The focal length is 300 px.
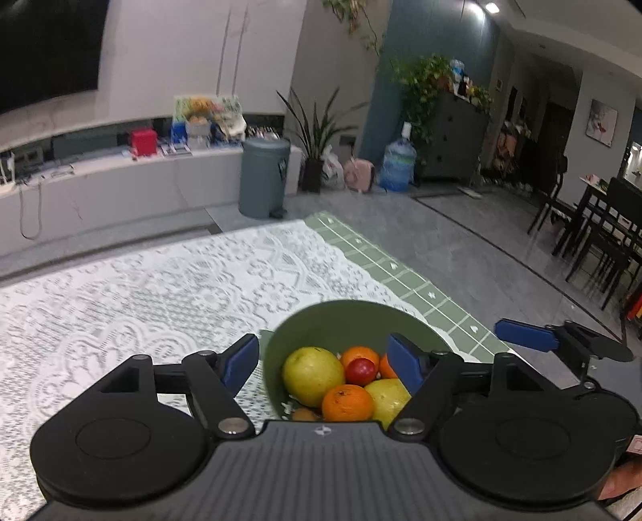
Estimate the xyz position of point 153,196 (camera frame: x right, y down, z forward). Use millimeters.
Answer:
(-866, -363, 1329)

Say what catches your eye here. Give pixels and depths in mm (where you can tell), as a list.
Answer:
- green bowl [341, 321]: 337 mm
- yellow-green pear [312, 375]: 265 mm
- small red fruit [360, 371]: 288 mm
- green checked cloth [405, 277]: 551 mm
- lace cloth [133, 305]

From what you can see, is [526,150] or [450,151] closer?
[450,151]

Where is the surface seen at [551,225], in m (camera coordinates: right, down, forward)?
(2.518, -0.461, 2.561)

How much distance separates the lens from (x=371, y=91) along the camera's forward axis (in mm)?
2075

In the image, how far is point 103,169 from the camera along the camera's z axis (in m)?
1.084

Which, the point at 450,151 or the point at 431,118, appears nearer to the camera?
the point at 431,118

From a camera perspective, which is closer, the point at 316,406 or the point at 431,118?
the point at 316,406

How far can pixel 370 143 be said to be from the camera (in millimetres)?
2380

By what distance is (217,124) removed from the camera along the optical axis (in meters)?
1.511

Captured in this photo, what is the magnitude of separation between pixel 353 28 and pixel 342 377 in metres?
2.311

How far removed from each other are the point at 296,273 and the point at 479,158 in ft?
11.793

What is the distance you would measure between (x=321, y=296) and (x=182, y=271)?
0.227 metres

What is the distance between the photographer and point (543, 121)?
13.066 feet

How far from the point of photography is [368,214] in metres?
1.881

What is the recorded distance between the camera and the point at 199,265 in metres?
0.470

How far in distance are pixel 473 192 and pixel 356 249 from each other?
10.080 ft

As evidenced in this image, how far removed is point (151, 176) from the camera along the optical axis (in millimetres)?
1271
